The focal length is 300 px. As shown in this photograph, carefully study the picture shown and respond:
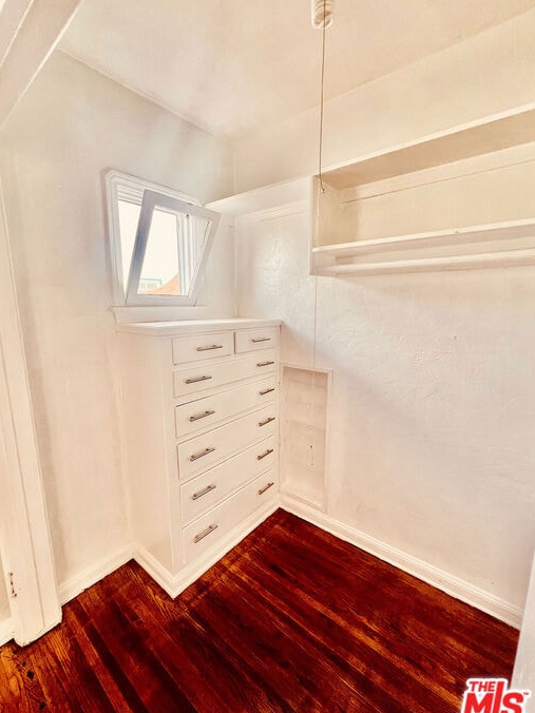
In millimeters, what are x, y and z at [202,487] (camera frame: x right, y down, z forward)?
(-358, 717, 1642)

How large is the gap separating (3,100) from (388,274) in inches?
64.3

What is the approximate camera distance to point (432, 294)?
151 centimetres

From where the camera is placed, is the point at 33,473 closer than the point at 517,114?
No

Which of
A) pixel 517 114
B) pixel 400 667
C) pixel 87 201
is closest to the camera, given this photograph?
pixel 517 114

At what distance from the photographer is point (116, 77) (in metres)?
1.51

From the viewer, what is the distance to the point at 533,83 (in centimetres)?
125

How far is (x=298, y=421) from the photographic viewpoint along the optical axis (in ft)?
7.23

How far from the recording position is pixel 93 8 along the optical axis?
1.19m

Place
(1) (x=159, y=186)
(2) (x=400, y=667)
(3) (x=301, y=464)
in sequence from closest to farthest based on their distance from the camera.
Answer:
(2) (x=400, y=667) < (1) (x=159, y=186) < (3) (x=301, y=464)

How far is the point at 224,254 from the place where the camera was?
86.3 inches

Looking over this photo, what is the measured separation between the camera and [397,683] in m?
1.20

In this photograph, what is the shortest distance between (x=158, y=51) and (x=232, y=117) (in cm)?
58

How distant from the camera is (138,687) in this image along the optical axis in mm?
1164

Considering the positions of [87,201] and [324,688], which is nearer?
[324,688]

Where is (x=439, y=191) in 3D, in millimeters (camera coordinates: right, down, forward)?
(810, -778, 1463)

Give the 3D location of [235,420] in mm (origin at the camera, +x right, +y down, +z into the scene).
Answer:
(-192, 384, 1815)

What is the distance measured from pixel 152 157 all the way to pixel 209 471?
179cm

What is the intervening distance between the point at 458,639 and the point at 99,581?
180 centimetres

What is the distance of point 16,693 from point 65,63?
2.64m

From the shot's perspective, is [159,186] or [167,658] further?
[159,186]

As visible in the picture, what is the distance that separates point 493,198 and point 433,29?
0.75 meters

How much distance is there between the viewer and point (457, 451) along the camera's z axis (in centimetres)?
152
